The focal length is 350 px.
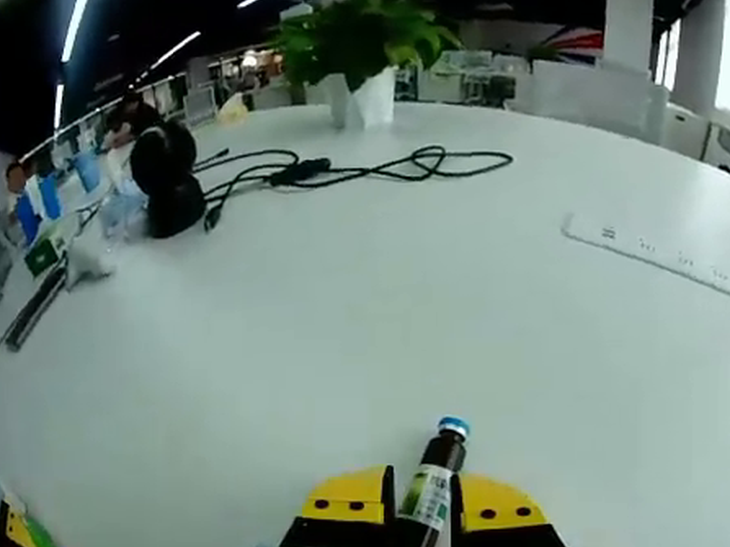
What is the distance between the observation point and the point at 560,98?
927mm

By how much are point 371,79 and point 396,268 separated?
21.42 inches

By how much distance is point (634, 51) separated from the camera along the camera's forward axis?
294.1cm

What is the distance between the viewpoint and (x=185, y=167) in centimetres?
38.3

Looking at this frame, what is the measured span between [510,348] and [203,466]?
18.8cm

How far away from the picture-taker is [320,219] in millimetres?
354

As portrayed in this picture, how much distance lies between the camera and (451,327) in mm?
207

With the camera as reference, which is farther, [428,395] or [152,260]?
[152,260]

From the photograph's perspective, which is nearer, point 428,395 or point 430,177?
point 428,395

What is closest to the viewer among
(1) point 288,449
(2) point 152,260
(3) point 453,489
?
(3) point 453,489

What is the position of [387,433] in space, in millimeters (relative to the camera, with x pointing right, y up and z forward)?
(9, -78, 156)

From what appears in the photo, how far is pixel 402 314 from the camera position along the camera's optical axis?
0.22 m

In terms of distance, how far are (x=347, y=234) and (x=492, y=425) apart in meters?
0.22

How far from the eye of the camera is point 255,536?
119mm

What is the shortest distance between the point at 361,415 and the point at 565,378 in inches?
4.46

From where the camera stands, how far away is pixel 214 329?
24.0cm

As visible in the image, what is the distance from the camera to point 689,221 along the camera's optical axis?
0.910 ft

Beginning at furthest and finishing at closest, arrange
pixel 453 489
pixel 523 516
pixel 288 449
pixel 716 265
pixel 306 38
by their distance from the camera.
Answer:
1. pixel 306 38
2. pixel 716 265
3. pixel 288 449
4. pixel 453 489
5. pixel 523 516

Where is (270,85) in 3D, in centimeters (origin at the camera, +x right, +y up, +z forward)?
(-148.1, 269.8, 436.2)

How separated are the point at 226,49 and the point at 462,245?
6.78m

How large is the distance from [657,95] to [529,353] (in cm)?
118.5

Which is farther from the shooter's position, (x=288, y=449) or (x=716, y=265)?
(x=716, y=265)

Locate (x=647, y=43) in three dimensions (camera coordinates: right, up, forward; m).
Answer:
(3.573, 3.408, 2.750)
